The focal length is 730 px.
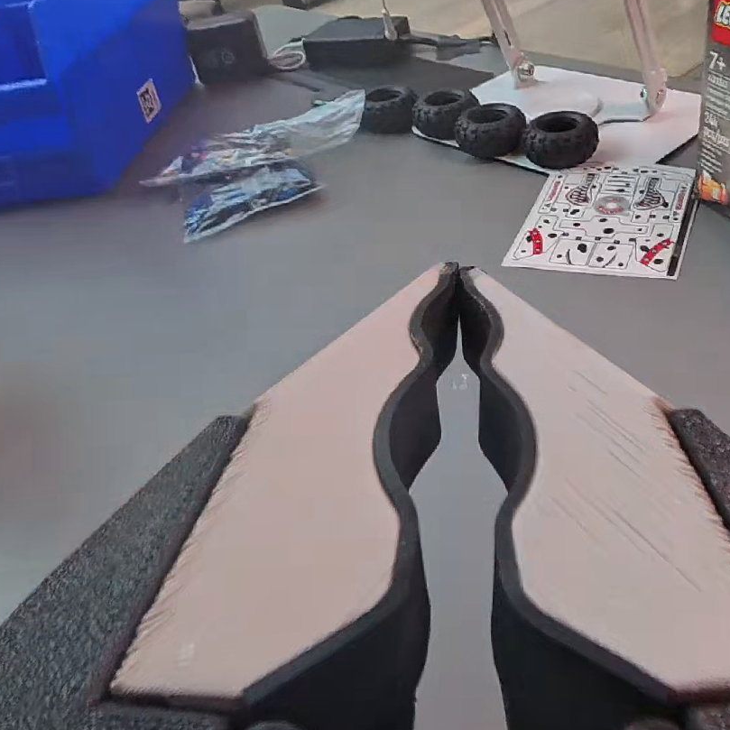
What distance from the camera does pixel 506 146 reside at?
1.766ft

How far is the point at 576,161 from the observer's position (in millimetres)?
505

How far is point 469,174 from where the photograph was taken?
54.2cm

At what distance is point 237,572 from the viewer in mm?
78

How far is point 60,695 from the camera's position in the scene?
0.225 ft

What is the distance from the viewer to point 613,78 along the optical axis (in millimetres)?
613

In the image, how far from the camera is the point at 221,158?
60.7 cm

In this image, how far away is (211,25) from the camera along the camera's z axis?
2.588ft
